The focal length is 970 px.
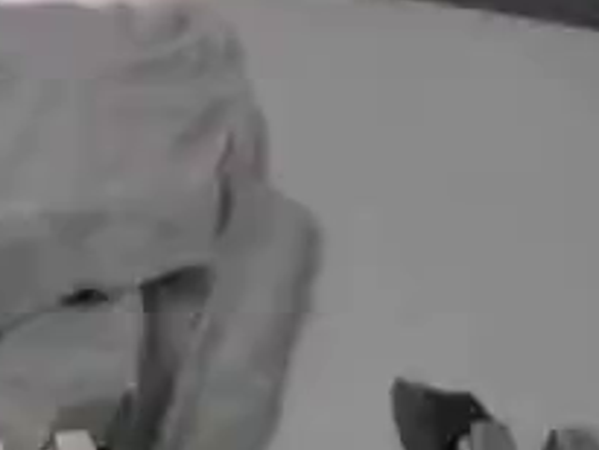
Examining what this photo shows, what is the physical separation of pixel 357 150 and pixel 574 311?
151 millimetres

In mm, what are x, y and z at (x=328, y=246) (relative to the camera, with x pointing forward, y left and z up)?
(423, -12, -10)

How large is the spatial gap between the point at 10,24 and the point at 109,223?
232 mm

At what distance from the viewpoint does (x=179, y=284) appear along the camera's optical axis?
15.21 inches

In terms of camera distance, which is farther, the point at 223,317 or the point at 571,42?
the point at 571,42

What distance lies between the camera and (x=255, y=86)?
559mm

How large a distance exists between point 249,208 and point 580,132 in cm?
21.9

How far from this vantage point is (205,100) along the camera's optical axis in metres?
0.531

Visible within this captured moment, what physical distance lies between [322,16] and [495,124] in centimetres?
18.2

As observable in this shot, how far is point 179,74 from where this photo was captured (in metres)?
0.557

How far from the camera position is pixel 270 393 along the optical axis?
33.6cm

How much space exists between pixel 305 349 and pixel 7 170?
172 mm

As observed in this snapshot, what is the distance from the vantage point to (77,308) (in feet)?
1.184

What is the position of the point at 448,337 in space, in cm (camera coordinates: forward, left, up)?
(37.8, -5.7, -4.3)

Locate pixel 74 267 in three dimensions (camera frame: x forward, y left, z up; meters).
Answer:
(0.379, 0.089, -0.017)

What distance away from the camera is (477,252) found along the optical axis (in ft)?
1.418

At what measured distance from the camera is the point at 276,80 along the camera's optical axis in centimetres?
57.3

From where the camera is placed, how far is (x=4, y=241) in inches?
14.60
